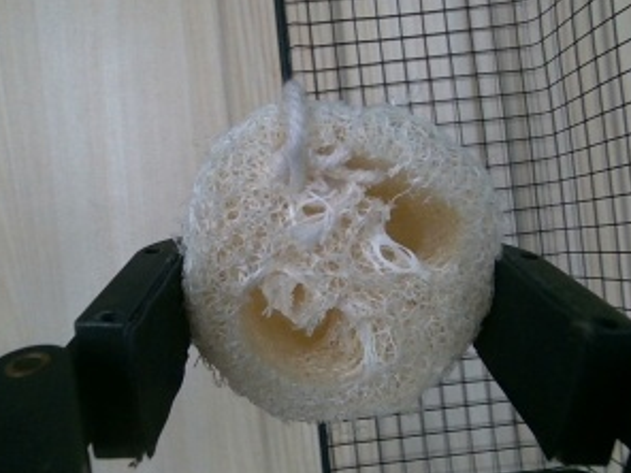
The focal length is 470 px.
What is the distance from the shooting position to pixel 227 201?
0.260 ft

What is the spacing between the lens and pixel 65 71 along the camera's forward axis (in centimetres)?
25.1

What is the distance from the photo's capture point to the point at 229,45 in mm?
257

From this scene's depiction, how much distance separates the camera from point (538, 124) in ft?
0.873

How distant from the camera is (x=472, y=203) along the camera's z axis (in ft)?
0.279

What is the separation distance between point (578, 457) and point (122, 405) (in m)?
0.071

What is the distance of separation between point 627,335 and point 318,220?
48 mm

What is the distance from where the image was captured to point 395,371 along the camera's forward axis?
0.272 feet

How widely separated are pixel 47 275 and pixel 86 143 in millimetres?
77

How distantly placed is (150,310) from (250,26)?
22.7 cm

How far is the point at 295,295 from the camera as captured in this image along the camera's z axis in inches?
3.22

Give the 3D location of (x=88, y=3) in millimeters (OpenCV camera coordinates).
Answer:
(-128, -132, 252)

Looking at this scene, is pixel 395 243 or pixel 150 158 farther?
pixel 150 158

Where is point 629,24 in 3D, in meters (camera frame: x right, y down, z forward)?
(0.175, -0.119, 0.268)

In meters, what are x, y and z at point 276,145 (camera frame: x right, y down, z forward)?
(-0.007, -0.016, 0.079)

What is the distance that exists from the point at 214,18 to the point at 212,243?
0.220 meters

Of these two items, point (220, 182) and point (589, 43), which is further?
point (589, 43)

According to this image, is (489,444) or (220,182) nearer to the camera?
(220,182)

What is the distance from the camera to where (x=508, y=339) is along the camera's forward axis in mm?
86

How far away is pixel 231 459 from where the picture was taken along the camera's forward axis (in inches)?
10.06
